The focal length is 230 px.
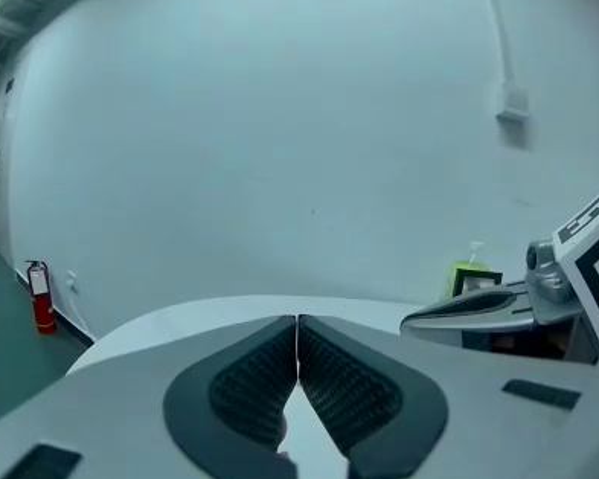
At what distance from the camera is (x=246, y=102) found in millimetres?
605

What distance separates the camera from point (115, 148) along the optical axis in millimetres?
748

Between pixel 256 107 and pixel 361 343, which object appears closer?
pixel 361 343

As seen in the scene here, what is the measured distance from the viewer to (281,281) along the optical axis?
692 mm

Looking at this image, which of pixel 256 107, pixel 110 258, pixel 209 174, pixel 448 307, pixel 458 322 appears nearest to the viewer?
pixel 458 322

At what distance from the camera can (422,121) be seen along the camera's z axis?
52.2 centimetres

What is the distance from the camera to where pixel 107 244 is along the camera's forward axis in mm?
848

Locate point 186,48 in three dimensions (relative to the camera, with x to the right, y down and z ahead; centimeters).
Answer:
(-41.1, -67.4, 60.4)

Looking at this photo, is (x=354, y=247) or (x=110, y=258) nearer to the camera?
(x=354, y=247)

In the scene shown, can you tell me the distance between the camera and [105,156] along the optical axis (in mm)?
767

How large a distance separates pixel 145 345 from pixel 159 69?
909 mm

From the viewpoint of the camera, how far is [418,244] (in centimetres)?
59.2

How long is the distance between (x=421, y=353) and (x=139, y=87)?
109.7 cm

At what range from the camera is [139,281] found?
834 mm

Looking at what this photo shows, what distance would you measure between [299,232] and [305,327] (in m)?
0.552

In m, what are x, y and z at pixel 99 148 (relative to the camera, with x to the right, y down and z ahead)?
(-0.884, -0.366, 0.770)

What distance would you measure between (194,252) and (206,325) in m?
0.362

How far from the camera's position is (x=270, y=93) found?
0.586m

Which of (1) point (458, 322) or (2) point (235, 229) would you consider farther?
(2) point (235, 229)

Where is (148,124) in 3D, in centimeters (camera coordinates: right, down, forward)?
(-56.3, -40.9, 69.2)

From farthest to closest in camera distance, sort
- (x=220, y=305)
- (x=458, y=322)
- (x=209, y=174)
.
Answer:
(x=209, y=174), (x=220, y=305), (x=458, y=322)

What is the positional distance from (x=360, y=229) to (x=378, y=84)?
0.403 metres

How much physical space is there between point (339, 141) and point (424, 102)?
26.1 cm
